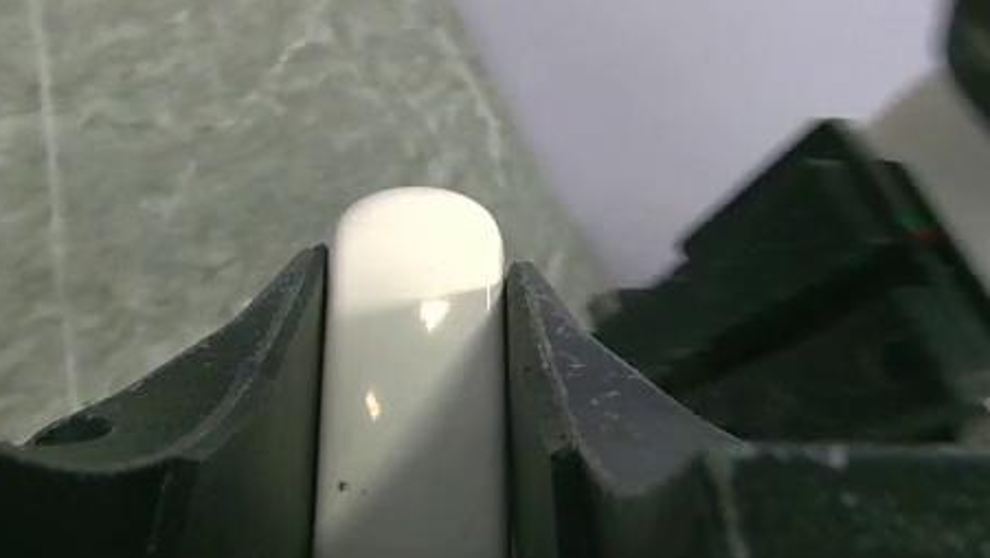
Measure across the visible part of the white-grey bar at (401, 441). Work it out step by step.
True size ≈ 2.6 cm
Opposite edges: (319, 441), (503, 441)
Size in pixels = 503 − 319 = 184 px
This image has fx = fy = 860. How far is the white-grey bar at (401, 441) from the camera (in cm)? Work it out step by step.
Distance = focal length × true size ÷ size in pixels = 860 × 2.6 ÷ 184 = 12.2 cm
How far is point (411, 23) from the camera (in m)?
0.719
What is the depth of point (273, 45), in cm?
58.7
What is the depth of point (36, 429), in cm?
38.1
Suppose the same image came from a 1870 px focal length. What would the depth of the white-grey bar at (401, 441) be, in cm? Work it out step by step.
Distance = focal length × true size ÷ size in pixels = 1870 × 2.6 ÷ 184 = 26.4 cm
